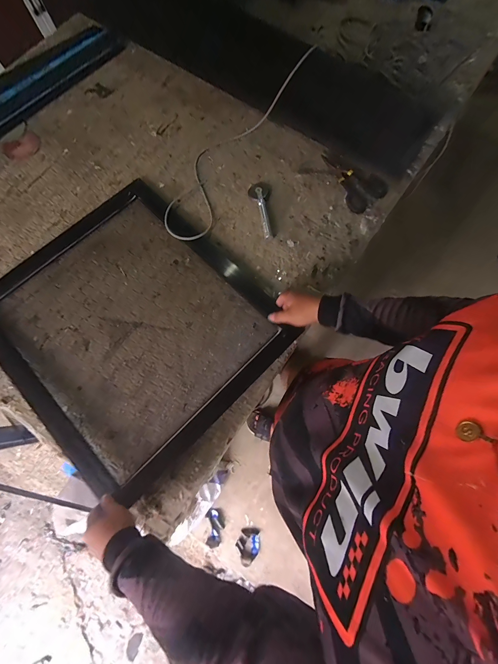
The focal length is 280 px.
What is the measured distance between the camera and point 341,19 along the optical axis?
0.789m

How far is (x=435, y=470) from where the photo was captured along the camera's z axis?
198 mm

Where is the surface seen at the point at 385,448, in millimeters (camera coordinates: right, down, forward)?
(122, 104, 248)

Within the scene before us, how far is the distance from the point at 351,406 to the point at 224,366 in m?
0.353

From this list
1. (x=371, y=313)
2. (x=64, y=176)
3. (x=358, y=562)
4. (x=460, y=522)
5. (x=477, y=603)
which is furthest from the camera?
(x=64, y=176)

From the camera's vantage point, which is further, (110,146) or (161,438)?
(110,146)

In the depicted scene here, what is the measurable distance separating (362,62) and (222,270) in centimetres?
73.4

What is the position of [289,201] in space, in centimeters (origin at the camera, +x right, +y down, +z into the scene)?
(10.7, -34.6, 73.2)

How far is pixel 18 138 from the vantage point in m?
0.749

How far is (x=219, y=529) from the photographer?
1248 millimetres

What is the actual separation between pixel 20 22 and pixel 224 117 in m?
1.319

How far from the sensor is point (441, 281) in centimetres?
161.5

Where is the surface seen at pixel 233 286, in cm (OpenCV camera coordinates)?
(-3.7, -11.1, 67.1)

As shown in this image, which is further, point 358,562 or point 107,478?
point 107,478

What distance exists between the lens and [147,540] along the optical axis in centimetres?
44.0

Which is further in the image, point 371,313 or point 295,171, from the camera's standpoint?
point 295,171

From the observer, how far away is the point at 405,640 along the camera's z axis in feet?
0.523

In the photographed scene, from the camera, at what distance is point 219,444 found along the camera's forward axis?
1.921ft

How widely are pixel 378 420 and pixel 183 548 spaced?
1432mm

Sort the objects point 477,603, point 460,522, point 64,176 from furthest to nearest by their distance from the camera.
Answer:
point 64,176 > point 460,522 > point 477,603

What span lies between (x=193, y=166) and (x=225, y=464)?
1.215m

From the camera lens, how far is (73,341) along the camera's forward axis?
63.7cm

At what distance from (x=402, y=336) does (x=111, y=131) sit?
35.80 inches
